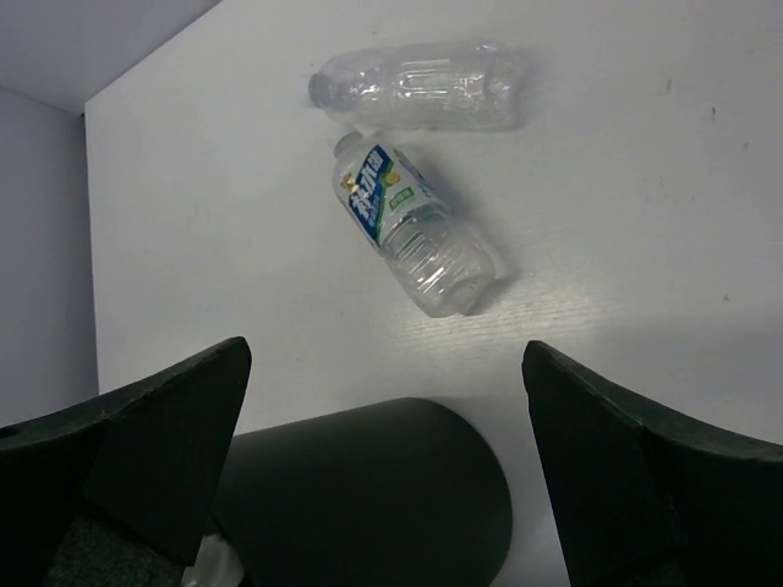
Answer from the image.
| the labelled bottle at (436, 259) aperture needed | 0.062 metres |
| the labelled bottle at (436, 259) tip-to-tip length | 0.185 metres |
